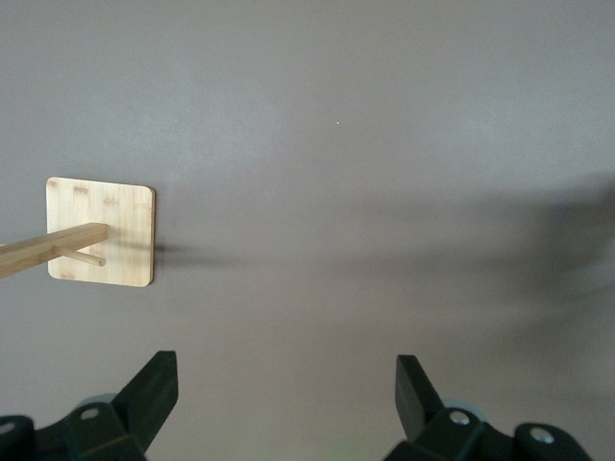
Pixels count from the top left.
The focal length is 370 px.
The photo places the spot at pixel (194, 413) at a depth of sixty-four centimetres.
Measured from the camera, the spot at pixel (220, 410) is sixty-four centimetres away.
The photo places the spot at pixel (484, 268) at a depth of sixty centimetres.
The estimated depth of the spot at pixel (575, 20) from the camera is fifty-four centimetres.
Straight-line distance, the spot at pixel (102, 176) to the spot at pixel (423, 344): fifty-eight centimetres.
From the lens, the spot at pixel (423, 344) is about sixty-two centimetres away.
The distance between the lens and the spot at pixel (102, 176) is fifty-seven centimetres.
